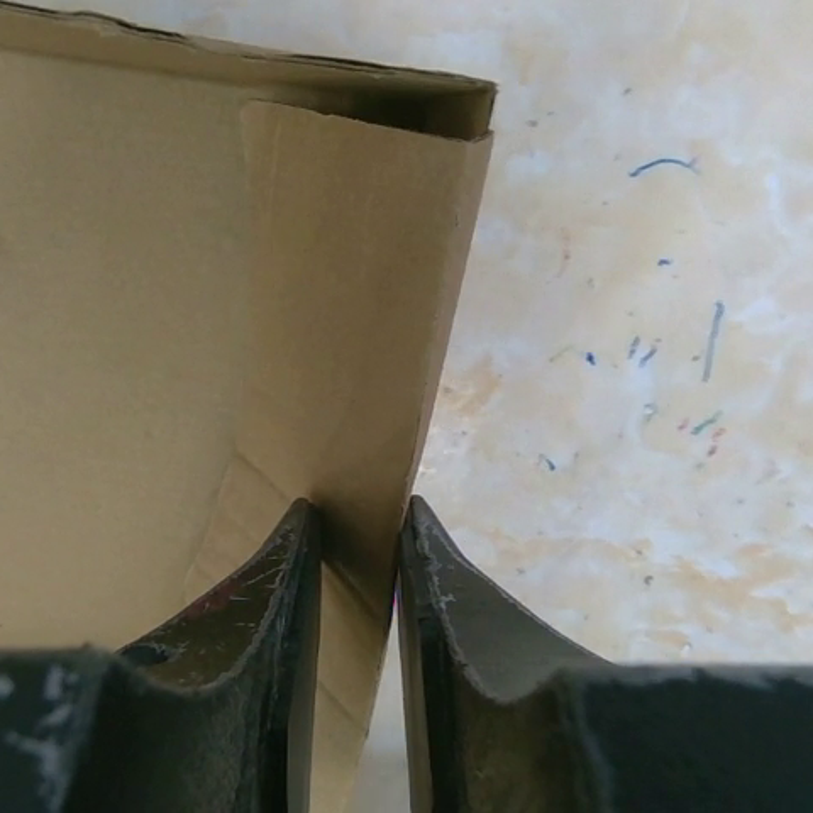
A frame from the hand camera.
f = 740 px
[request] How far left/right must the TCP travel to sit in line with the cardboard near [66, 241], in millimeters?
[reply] Should be 75 mm to the left.
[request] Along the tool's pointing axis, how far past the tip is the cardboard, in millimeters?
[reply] Something like 69 mm.
